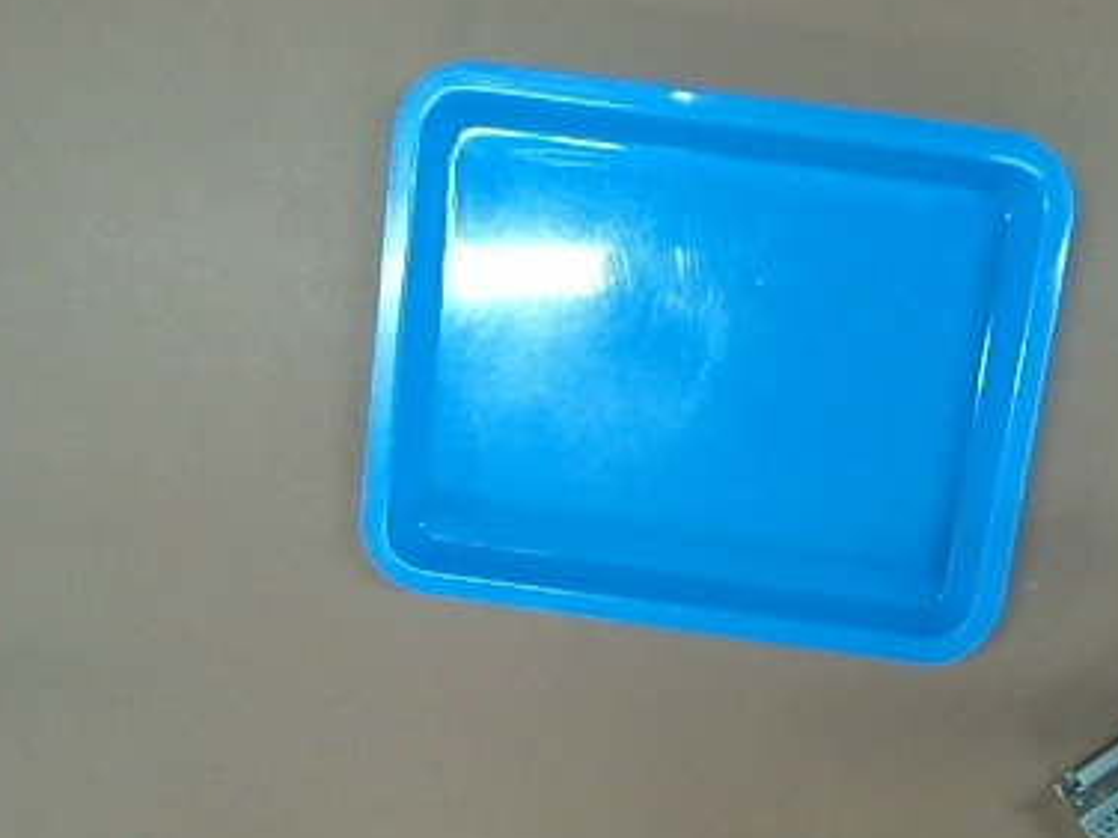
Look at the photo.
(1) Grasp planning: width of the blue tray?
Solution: 331 millimeters
